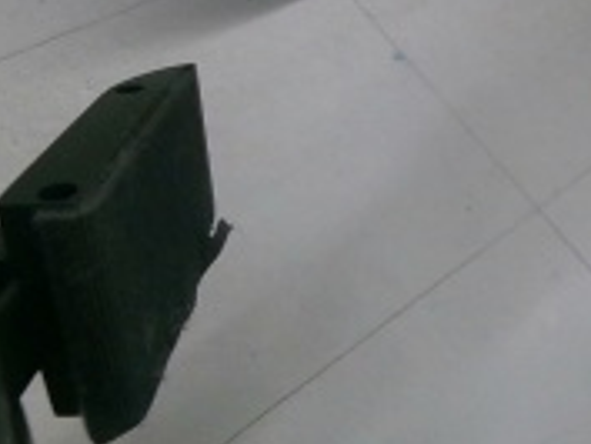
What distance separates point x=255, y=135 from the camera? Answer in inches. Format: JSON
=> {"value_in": 6.4}
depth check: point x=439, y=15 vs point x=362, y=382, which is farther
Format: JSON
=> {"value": "point x=439, y=15"}
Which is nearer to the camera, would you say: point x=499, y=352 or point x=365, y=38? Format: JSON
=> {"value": "point x=499, y=352"}
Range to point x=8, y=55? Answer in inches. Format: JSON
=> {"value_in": 6.5}
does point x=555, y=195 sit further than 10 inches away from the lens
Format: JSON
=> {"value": false}
